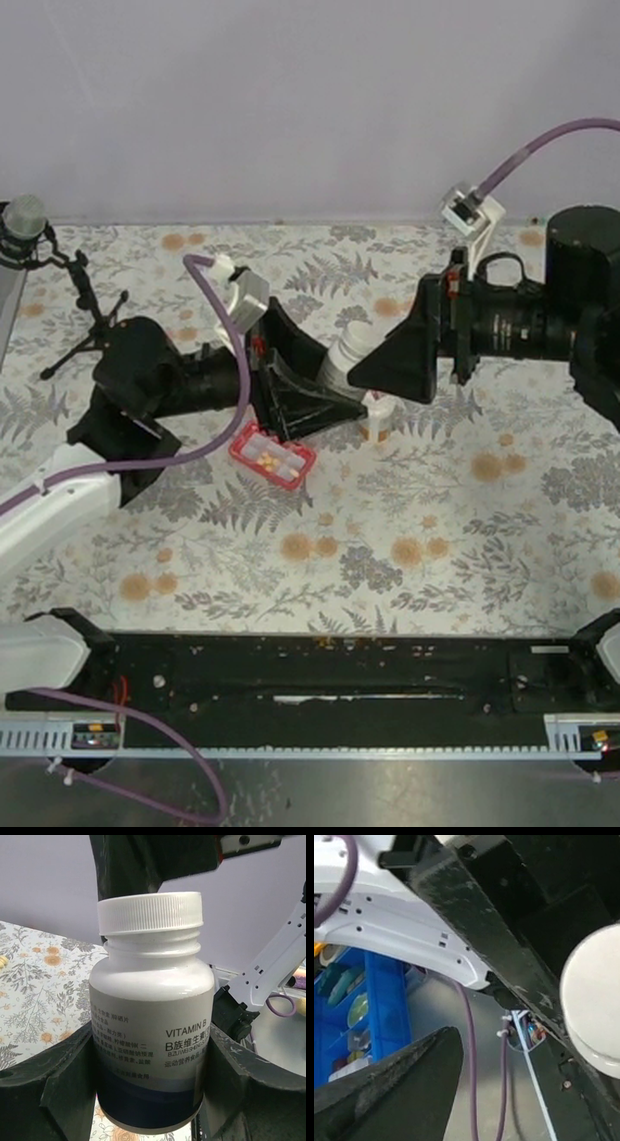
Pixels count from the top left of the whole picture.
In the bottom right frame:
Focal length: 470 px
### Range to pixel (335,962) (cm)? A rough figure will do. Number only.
106

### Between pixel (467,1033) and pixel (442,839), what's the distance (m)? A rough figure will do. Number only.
0.62

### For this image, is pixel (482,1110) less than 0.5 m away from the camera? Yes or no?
no

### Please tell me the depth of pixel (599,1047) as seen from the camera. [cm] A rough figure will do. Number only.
13

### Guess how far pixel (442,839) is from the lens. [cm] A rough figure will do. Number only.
20

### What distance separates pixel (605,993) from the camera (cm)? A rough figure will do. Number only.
13

